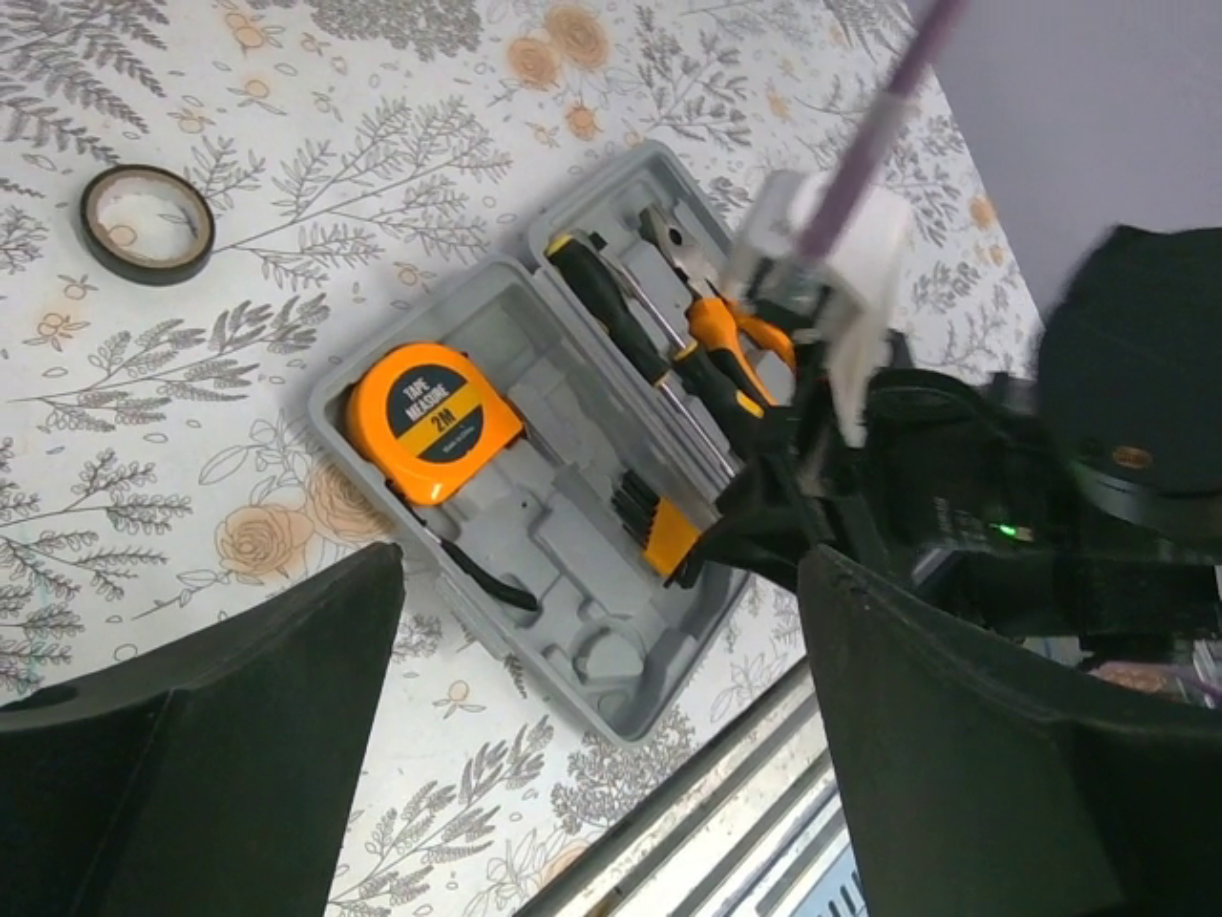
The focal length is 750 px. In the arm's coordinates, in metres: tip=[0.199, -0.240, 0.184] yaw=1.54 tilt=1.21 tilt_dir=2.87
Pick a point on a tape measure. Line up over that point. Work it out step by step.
Tape measure: at (430, 421)
Where the gripper would land: (361, 613)
Gap right in the image ≈ 0.013 m
Gap up in the image ≈ 0.073 m
Image right, in the arm's axes = (cos(yaw), sin(yaw)) = (cos(1.54), sin(1.54)) = (0.031, 1.000)
Image up, in the arm's axes = (-sin(yaw), cos(yaw)) = (-1.000, 0.031)
Move = gap right × image right + gap up × image up = 0.013 × (0.031, 1.000) + 0.073 × (-1.000, 0.031) = (-0.073, 0.015) m
Goal = tip + move = (0.199, -0.240) + (-0.073, 0.015) = (0.126, -0.225) m
Distance to move = √((-0.073)² + 0.015²) = 0.075 m
Lined up before moving (within 0.02 m)? 0.075 ≥ 0.02, so no
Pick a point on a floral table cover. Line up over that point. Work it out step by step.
Floral table cover: at (371, 144)
Where the gripper would land: (361, 613)
Gap right in the image ≈ -0.016 m
Gap up in the image ≈ 0.208 m
Image right, in the arm's axes = (cos(yaw), sin(yaw)) = (cos(1.54), sin(1.54)) = (0.031, 1.000)
Image up, in the arm's axes = (-sin(yaw), cos(yaw)) = (-1.000, 0.031)
Move = gap right × image right + gap up × image up = -0.016 × (0.031, 1.000) + 0.208 × (-1.000, 0.031) = (-0.208, -0.010) m
Goal = tip + move = (0.199, -0.240) + (-0.208, -0.010) = (-0.009, -0.250) m
Distance to move = √((-0.208)² + (-0.010)²) = 0.208 m
Lined up before moving (within 0.02 m)? 0.208 ≥ 0.02, so no
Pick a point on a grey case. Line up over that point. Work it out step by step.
Grey case: at (617, 640)
Where the gripper would land: (361, 613)
Gap right in the image ≈ 0.110 m
Gap up in the image ≈ -0.009 m
Image right, in the arm's axes = (cos(yaw), sin(yaw)) = (cos(1.54), sin(1.54)) = (0.031, 1.000)
Image up, in the arm's axes = (-sin(yaw), cos(yaw)) = (-1.000, 0.031)
Move = gap right × image right + gap up × image up = 0.110 × (0.031, 1.000) + (-0.009) × (-1.000, 0.031) = (0.012, 0.110) m
Goal = tip + move = (0.199, -0.240) + (0.012, 0.110) = (0.211, -0.130) m
Distance to move = √(0.012² + 0.110²) = 0.111 m
Lined up before moving (within 0.02 m)? 0.111 ≥ 0.02, so no
